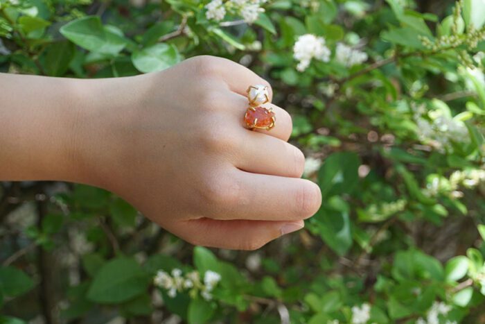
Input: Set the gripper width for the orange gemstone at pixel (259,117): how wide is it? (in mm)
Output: 14 mm
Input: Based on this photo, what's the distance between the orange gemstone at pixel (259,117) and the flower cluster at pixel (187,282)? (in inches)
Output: 9.6 in
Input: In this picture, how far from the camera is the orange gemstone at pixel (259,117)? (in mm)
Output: 428 mm
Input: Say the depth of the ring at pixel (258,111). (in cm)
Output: 42.8 cm
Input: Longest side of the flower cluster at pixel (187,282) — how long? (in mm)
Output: 50 mm
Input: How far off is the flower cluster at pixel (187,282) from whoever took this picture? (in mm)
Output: 636 mm
